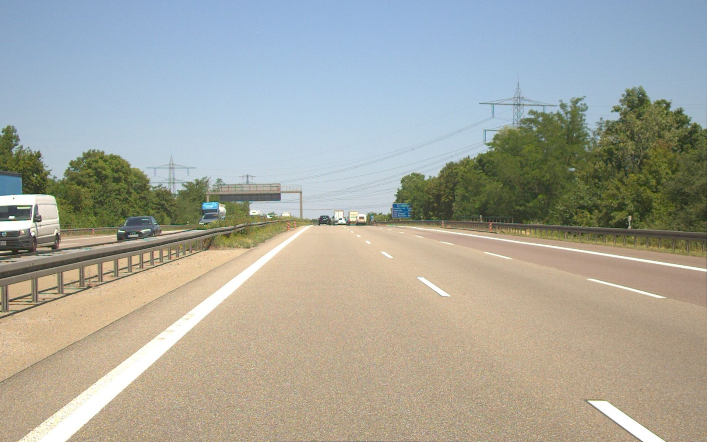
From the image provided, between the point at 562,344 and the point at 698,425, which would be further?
the point at 562,344

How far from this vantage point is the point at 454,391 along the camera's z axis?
10.5 meters

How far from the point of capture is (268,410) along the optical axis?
9.48m

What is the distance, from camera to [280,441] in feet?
27.0

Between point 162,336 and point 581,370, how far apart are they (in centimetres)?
524

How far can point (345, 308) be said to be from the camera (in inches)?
758

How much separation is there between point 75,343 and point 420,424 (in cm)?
640

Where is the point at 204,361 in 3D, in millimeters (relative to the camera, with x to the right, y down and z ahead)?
(-1471, 1441, 12665)

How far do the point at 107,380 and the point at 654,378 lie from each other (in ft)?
16.2

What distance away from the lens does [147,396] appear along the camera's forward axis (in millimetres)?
10140

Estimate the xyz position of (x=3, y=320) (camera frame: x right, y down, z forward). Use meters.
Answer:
(-4.83, 1.43, 17.54)

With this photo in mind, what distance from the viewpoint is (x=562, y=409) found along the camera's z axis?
31.8ft

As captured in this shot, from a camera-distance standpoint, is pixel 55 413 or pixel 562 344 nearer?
pixel 55 413

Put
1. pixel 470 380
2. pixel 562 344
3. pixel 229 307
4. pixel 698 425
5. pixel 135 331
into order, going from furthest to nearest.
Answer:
1. pixel 229 307
2. pixel 135 331
3. pixel 562 344
4. pixel 470 380
5. pixel 698 425

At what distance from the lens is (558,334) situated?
15420 millimetres

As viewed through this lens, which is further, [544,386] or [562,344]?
[562,344]

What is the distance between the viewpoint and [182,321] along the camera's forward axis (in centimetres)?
1686

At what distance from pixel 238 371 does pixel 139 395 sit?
5.07 ft

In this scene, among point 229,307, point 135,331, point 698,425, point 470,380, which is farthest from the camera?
point 229,307

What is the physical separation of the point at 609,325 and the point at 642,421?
25.7ft

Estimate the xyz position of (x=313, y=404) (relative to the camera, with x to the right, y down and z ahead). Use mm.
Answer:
(-293, 1468, 9897)

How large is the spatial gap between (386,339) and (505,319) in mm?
3270

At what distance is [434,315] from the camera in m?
18.0
